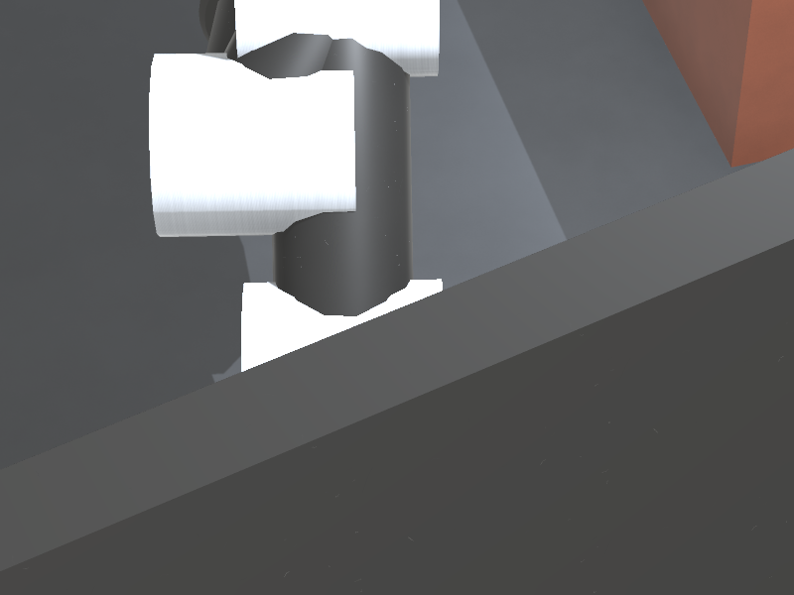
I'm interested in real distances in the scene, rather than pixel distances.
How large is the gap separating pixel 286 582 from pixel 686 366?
86 mm

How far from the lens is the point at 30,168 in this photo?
133.7 cm

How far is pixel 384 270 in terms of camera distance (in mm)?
1003

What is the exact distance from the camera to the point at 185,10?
4.661 feet

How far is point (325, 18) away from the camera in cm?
99.0

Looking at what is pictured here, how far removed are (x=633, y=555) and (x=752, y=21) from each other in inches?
30.42

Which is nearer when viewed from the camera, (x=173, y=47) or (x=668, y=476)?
(x=668, y=476)

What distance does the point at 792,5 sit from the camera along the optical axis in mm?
1261

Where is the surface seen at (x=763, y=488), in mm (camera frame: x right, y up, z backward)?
(76, -40, -531)

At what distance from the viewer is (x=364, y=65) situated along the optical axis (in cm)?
99.8

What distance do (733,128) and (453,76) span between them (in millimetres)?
160

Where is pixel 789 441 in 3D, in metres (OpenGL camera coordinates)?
(0.080, -0.029, -0.523)

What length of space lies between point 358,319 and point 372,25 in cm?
11.4

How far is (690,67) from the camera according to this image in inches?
53.79

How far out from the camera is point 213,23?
1.049m

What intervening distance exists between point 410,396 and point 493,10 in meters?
0.988

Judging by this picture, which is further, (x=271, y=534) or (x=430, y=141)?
(x=430, y=141)

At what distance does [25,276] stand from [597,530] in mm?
810

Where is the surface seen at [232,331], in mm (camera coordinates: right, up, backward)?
(-81, -17, -1258)

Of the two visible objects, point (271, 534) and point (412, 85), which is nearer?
point (271, 534)

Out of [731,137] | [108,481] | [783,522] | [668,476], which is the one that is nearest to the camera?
[108,481]

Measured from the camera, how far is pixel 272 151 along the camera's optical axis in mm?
984

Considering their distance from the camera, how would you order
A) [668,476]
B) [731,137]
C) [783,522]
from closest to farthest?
[668,476], [783,522], [731,137]
